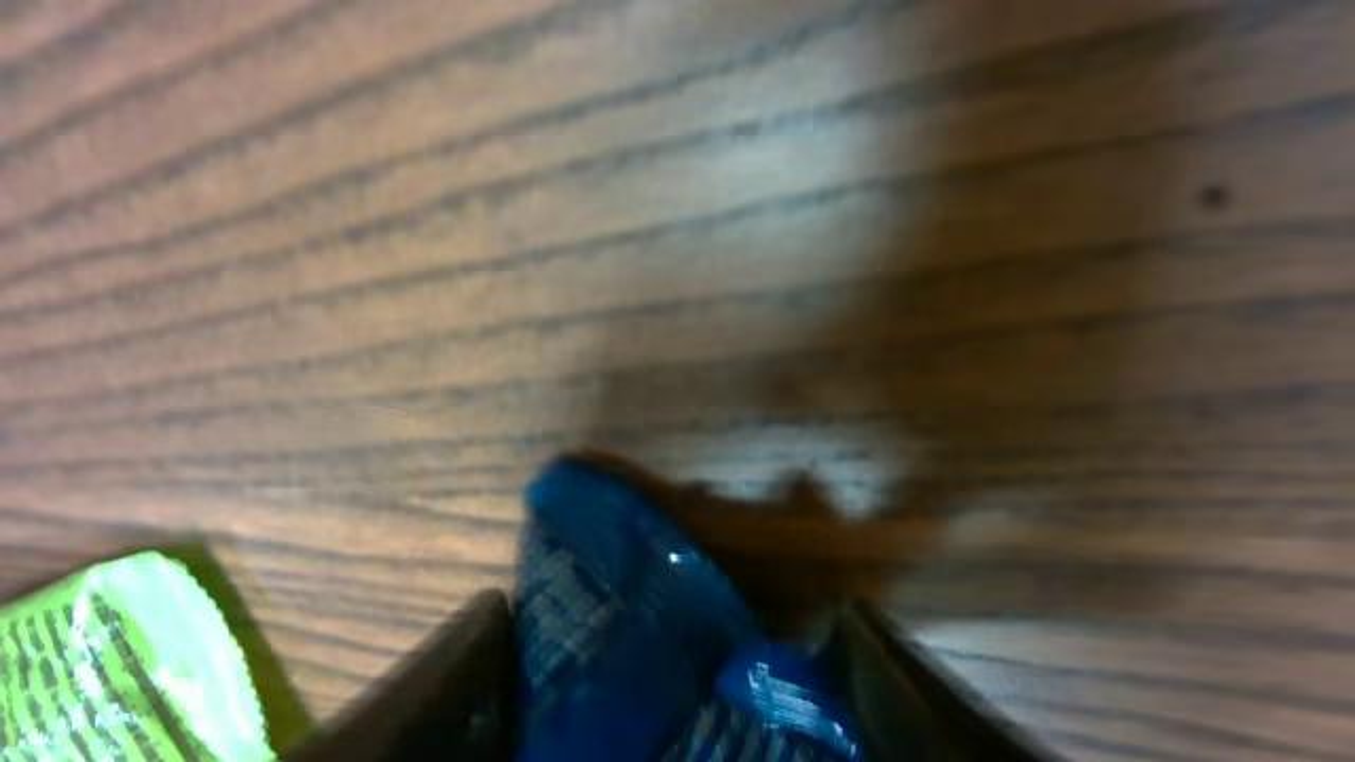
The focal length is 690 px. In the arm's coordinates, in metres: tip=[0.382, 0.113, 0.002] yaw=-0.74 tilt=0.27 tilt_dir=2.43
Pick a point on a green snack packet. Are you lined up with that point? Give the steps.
Green snack packet: at (123, 674)
Going straight down, the gripper lands at: (690, 575)
Offset right in the image ≈ -0.120 m
Offset up in the image ≈ -0.046 m
Image right, in the arm's axes = (cos(yaw), sin(yaw)) = (cos(-0.74), sin(-0.74)) = (0.738, -0.674)
Image up, in the arm's axes = (-sin(yaw), cos(yaw)) = (0.674, 0.738)
Move = offset right × image right + offset up × image up = -0.120 × (0.738, -0.674) + (-0.046) × (0.674, 0.738) = (-0.120, 0.047) m
Goal = tip + move = (0.382, 0.113) + (-0.120, 0.047) = (0.262, 0.160) m
Distance to move = √((-0.120)² + 0.047²) = 0.129 m
Lined up (within 0.02 m)? 0.129 ≥ 0.02, so no
